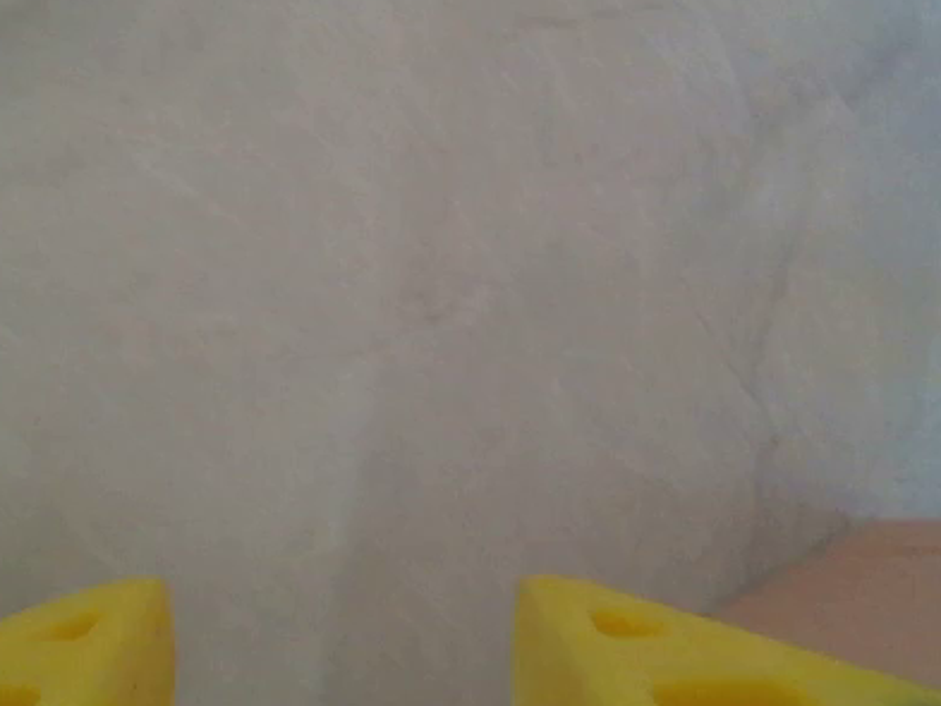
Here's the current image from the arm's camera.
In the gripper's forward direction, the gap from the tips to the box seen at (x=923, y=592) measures 8.2 cm.
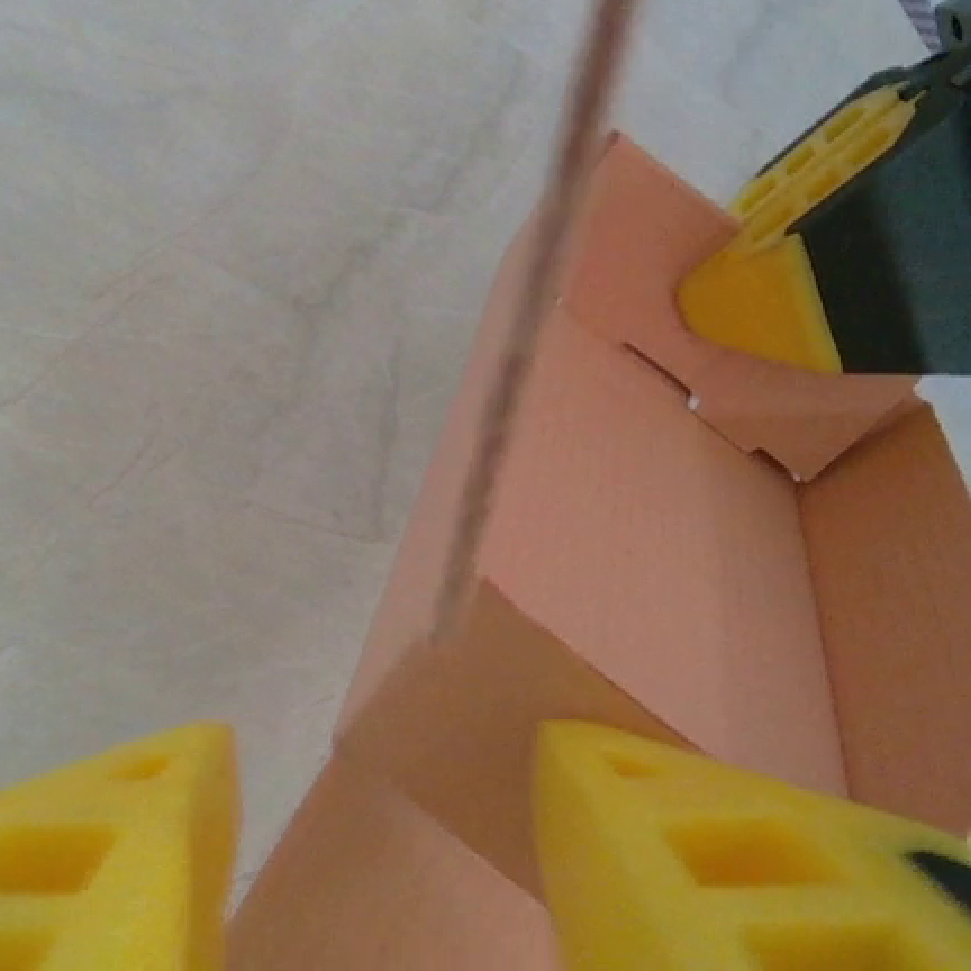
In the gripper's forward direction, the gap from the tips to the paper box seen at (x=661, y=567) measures 6.8 cm.
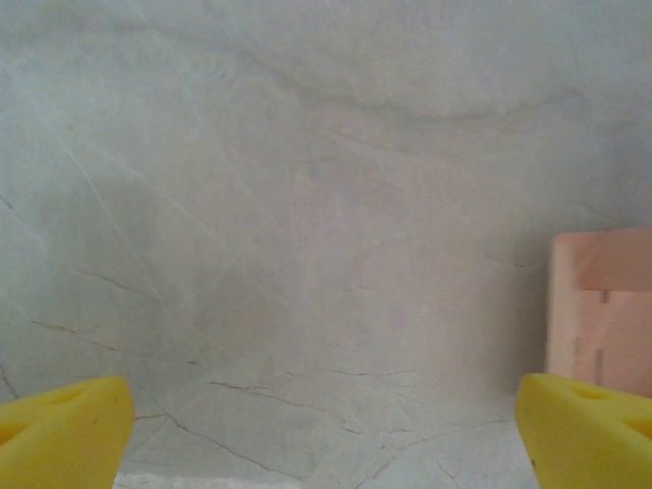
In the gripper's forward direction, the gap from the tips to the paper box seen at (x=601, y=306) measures 10.9 cm.
